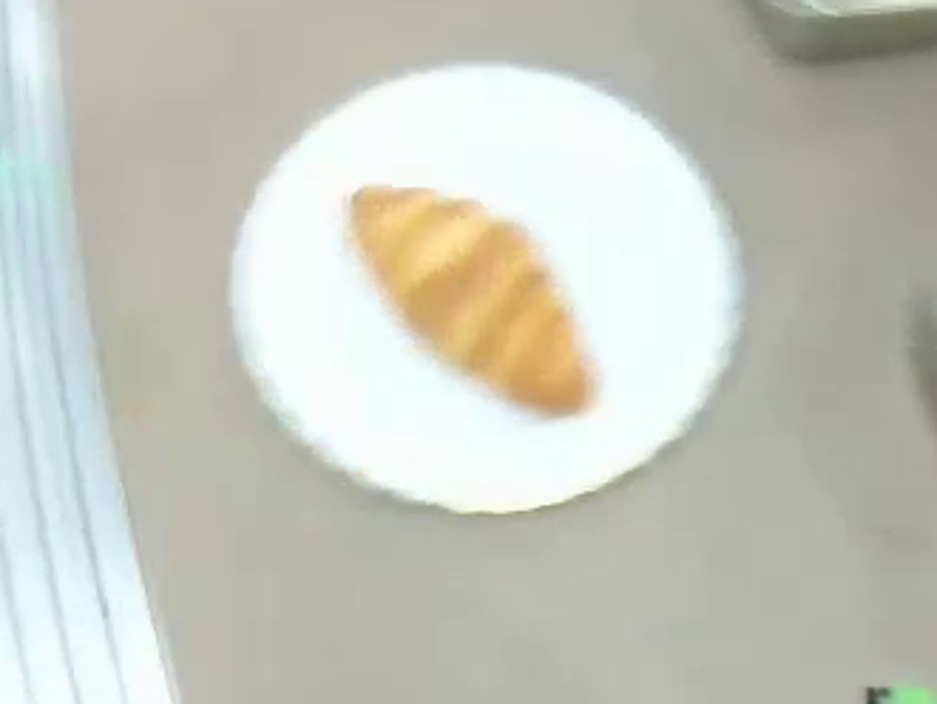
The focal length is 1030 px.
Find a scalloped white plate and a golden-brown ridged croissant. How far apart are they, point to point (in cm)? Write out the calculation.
Scalloped white plate: pixel (626, 220), depth ≈ 46.9 cm
Golden-brown ridged croissant: pixel (461, 271), depth ≈ 42.0 cm
Offset in the image plane ≈ 8.2 cm
Depth offset = 46.9 − 42.0 = 4.9 cm
Total distance = √(offset in the image plane² + depth offset²) = √(8.2² + 4.9²) = 9.6 cm
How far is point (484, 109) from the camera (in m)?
0.48
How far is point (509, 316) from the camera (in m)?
0.42
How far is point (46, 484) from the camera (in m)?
0.59
